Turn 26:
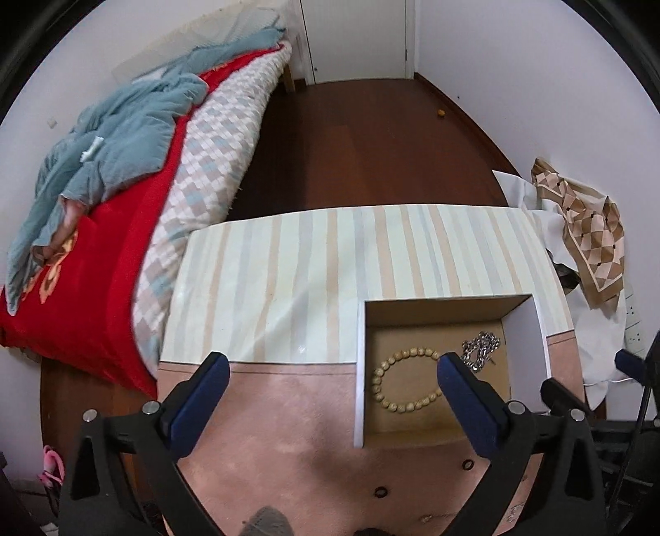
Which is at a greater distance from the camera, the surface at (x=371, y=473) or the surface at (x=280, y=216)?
The surface at (x=280, y=216).
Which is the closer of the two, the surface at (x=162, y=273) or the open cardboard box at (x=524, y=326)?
The open cardboard box at (x=524, y=326).
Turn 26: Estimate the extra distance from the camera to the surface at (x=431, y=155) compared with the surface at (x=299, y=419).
0.842 m.
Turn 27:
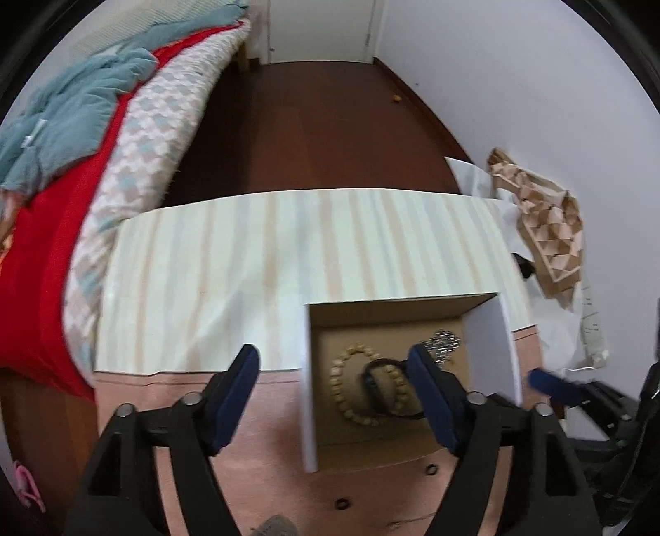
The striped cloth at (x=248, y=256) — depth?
0.263 m.
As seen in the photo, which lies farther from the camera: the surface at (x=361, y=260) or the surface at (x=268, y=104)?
The surface at (x=268, y=104).
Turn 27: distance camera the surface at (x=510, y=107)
0.619 m.
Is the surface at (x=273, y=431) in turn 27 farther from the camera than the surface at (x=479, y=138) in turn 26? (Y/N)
N.
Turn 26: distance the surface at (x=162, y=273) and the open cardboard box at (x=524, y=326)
0.464 m.
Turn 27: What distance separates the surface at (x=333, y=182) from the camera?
0.924 m.
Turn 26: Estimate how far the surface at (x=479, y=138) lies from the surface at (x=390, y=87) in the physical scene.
0.912 m.
